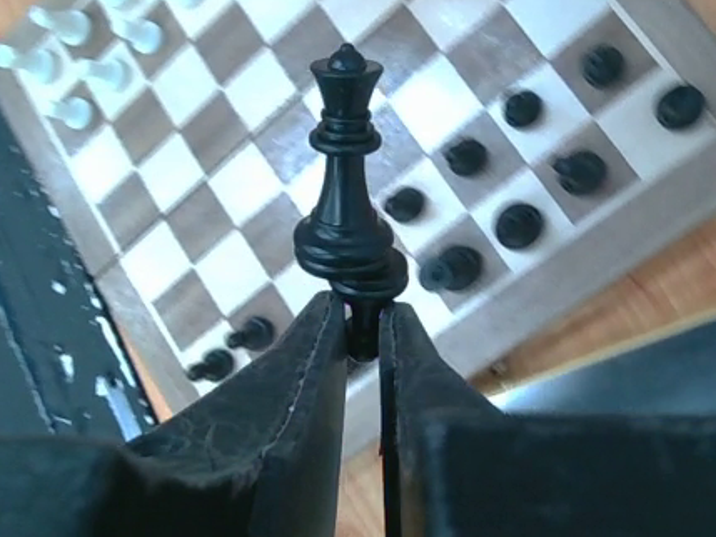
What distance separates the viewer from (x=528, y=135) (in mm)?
280

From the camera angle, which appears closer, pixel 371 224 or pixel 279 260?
pixel 371 224

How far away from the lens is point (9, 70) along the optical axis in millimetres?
387

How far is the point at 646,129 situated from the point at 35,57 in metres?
0.302

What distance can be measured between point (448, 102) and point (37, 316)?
0.273 m

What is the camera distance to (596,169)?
26.5 centimetres

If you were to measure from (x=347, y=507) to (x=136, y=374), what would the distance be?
13.8 cm

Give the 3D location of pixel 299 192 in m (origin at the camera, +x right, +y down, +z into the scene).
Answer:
(-0.025, -0.034, 0.321)

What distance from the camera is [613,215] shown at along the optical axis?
0.269m

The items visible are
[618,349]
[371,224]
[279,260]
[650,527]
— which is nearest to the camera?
[650,527]

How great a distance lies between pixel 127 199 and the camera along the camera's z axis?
359mm

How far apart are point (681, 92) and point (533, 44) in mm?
60

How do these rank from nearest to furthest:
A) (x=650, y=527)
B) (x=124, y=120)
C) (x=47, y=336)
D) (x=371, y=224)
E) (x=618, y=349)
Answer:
1. (x=650, y=527)
2. (x=371, y=224)
3. (x=618, y=349)
4. (x=124, y=120)
5. (x=47, y=336)

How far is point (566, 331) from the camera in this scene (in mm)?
301

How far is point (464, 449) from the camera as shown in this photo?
36 mm

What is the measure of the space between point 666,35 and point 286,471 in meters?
0.243

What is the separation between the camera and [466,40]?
0.287m

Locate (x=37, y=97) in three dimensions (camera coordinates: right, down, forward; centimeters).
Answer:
(-16.8, -9.1, 38.0)

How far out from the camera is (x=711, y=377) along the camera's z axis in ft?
0.916

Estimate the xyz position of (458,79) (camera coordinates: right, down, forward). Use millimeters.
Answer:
(42, -78, 289)

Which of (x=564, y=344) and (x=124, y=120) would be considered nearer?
(x=564, y=344)

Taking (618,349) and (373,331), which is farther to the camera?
(618,349)
